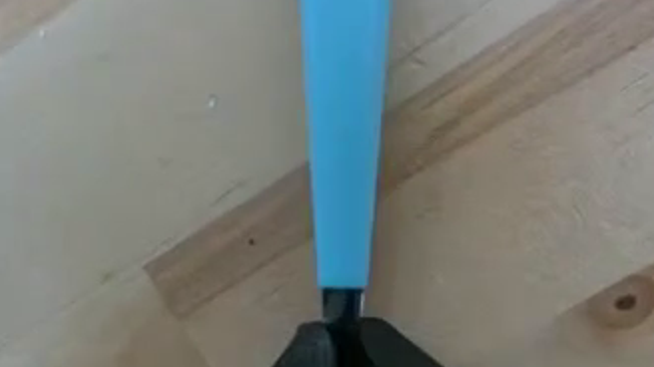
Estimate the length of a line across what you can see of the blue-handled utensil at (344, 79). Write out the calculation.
Physical size ~ 1.2 cm
Edge pixels: (304, 79), (383, 79)
Size in the image = 383 - 304 = 79 px
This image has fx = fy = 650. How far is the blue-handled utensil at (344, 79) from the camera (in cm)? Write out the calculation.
Distance = focal length * physical size / size in the image = 650 * 1.2 / 79 = 9.9 cm
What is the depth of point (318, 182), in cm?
10.1
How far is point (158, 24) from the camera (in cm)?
10.7
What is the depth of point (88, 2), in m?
0.108
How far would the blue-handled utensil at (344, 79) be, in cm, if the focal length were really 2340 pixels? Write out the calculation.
Distance = focal length * physical size / size in the image = 2340 * 1.2 / 79 = 35.5 cm
